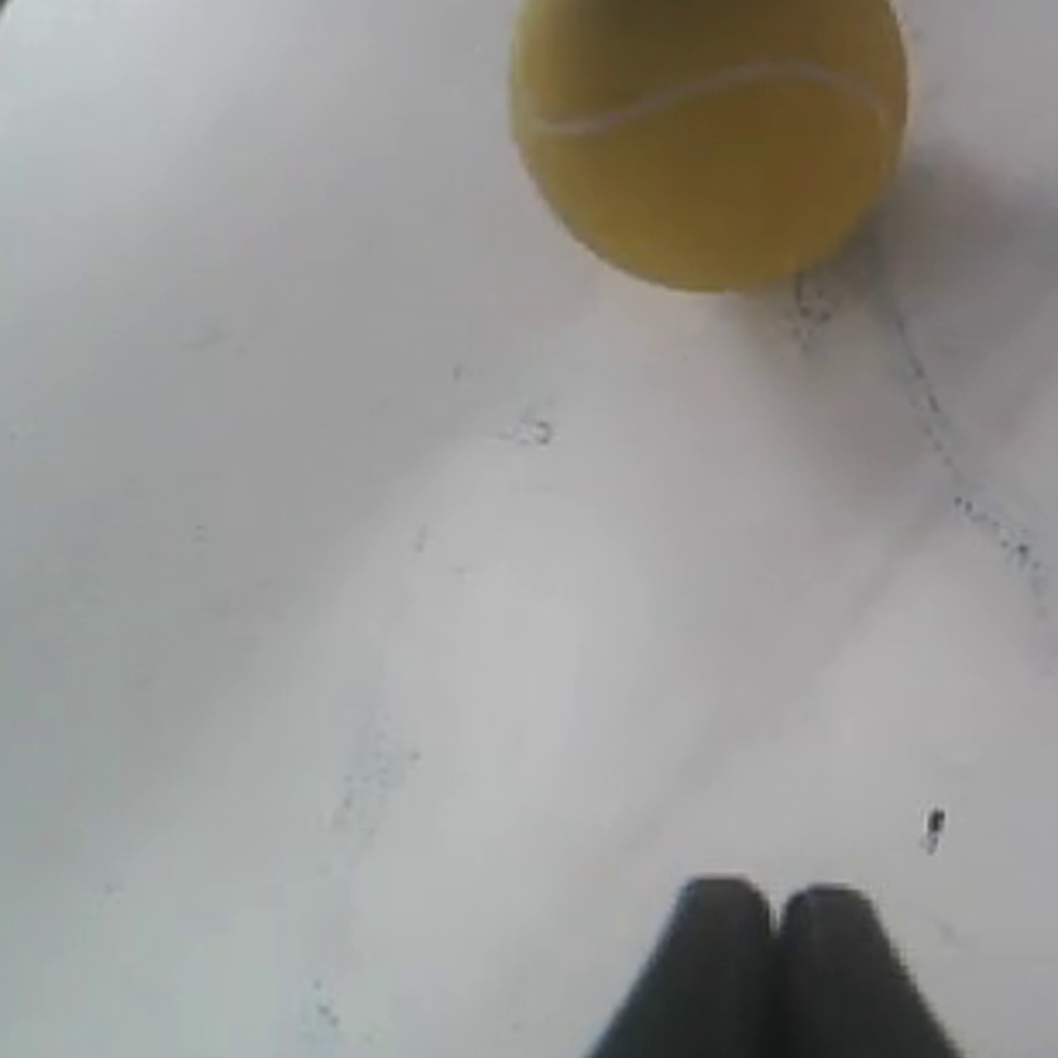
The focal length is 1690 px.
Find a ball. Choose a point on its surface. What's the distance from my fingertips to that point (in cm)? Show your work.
Where the fingertips would meet: at (769, 1013), depth ≈ 12.0 cm
Ball: at (705, 84), depth ≈ 22.6 cm
Ahead = object depth − fingertip depth = 22.6 − 12.0 = 10.6 cm
Right of the fingertips ≈ -0.9 cm
Down from the fingertips ≈ -9.6 cm
Straight-line distance = √(ahead² + right² + down²) = √(10.6² + (-0.9)² + (-9.6)²) = 14.3 cm
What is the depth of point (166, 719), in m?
0.288
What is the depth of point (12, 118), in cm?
34.6
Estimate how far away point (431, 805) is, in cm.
26.9
